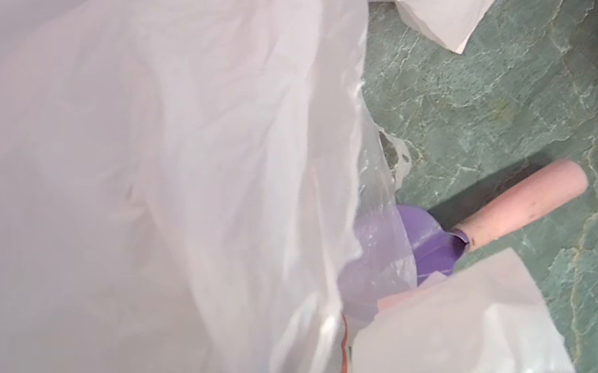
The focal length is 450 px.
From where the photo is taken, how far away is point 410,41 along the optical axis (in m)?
0.326

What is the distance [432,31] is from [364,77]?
0.052 metres

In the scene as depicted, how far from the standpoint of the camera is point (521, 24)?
1.155 ft

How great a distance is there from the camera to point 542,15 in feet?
1.173

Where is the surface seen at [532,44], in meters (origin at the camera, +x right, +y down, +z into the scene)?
(0.173, -0.102, 0.353)

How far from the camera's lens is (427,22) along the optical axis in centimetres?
30.1

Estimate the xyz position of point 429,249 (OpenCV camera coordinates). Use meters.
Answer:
(0.075, 0.032, 0.282)

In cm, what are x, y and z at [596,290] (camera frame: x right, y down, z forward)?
(20.3, 6.4, 34.9)

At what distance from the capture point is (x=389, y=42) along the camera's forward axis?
1.058ft

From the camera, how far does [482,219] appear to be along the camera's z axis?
12.18 inches

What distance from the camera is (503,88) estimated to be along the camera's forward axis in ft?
1.126

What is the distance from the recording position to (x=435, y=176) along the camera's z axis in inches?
12.74

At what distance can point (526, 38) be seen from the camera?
352 millimetres
